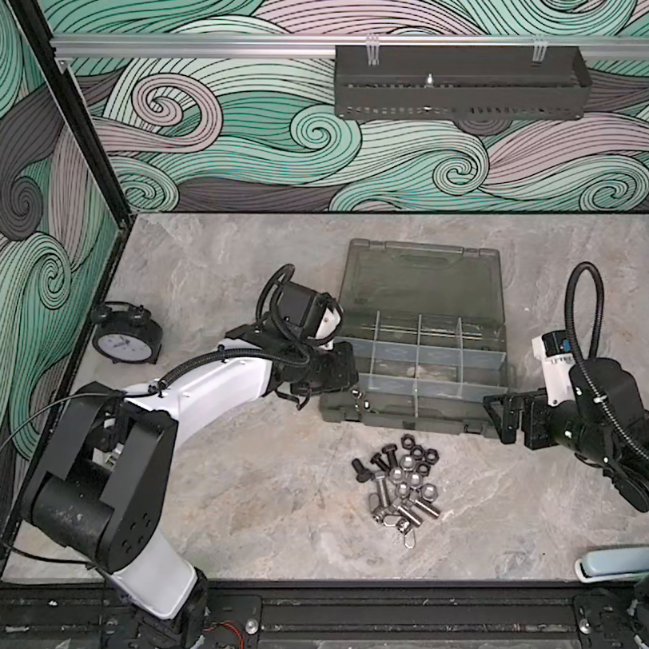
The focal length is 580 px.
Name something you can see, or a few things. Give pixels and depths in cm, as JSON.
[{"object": "black base rail", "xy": [243, 625], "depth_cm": 74.7}, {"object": "black alarm clock", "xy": [126, 333], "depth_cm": 94.6}, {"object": "pale blue rectangular case", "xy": [602, 563], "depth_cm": 76.3}]
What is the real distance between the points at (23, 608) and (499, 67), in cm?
105.7
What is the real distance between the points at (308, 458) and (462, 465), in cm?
23.8
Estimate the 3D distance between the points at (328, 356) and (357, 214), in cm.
49.8
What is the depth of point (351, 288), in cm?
109.1
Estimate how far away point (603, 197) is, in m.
1.250
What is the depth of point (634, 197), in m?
1.251
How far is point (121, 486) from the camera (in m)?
0.454
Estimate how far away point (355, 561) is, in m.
0.809
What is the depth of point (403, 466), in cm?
88.4
